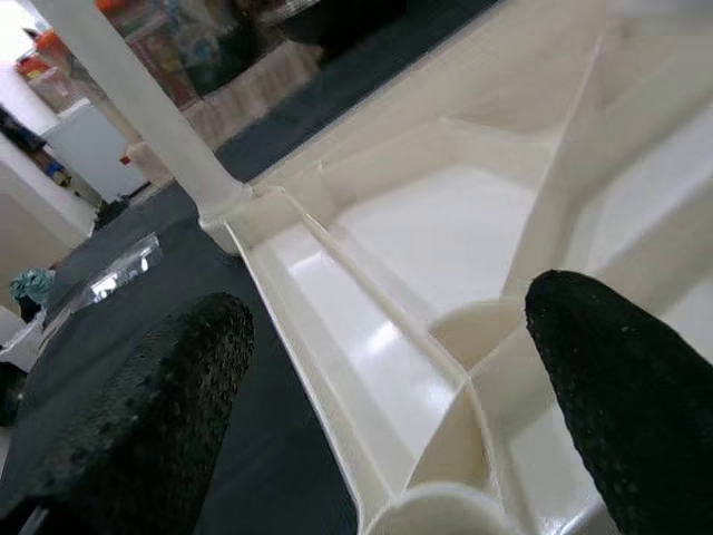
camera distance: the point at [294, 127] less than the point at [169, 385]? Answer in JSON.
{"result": false}
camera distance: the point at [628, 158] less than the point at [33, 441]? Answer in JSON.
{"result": true}
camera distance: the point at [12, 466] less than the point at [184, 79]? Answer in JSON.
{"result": true}
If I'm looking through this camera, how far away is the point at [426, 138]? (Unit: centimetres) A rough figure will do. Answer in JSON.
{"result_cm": 30}
